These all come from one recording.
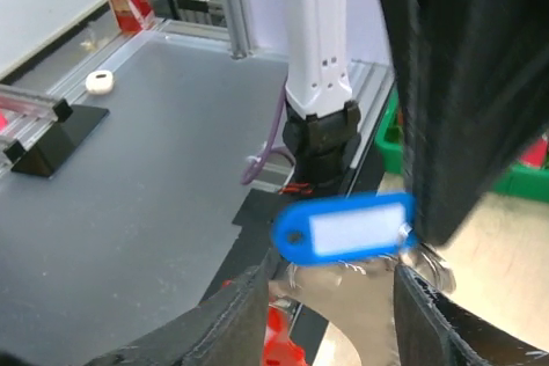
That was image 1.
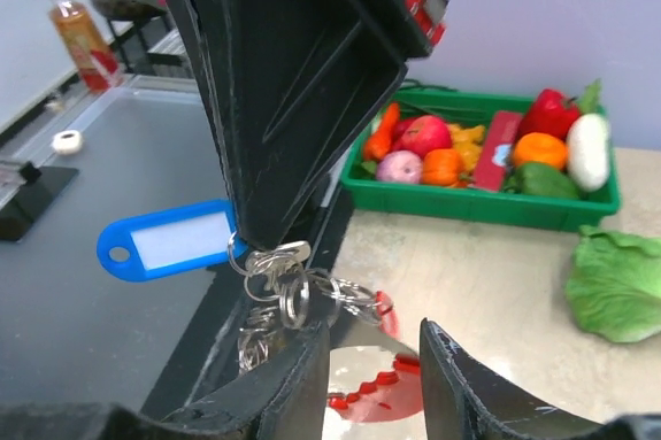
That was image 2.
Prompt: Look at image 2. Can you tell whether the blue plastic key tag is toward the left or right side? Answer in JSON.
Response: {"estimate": "left"}

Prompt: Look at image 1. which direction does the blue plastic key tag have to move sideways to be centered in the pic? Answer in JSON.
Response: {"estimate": "left"}

